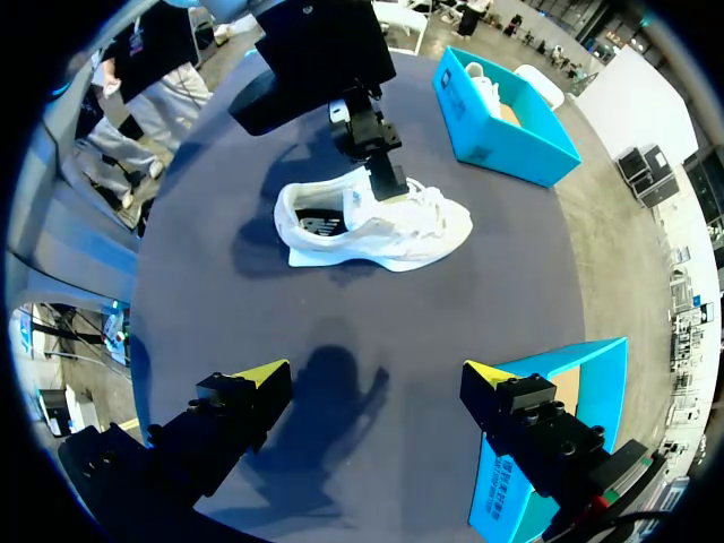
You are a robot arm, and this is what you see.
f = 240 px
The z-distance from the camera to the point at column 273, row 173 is 14.4 inches.
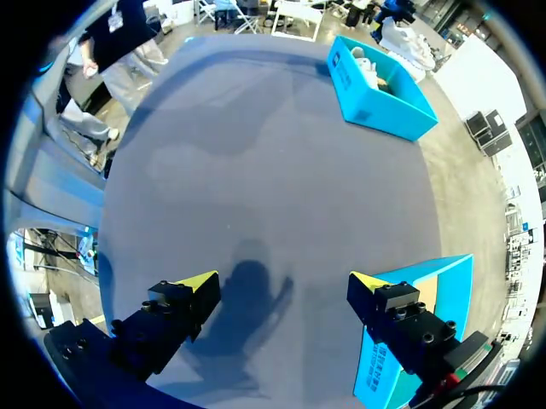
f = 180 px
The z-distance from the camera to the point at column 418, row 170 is 18.1 inches.
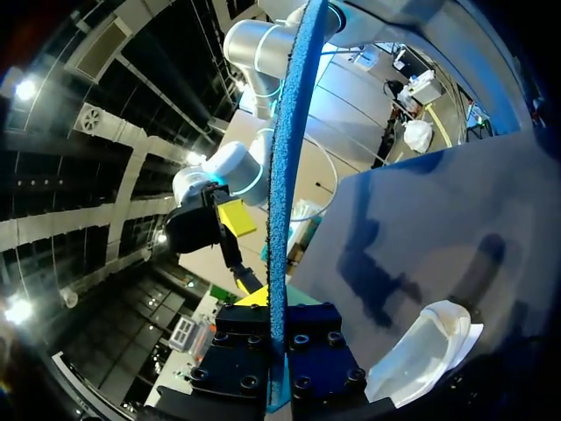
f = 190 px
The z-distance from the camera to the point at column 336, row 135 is 80.5 inches.
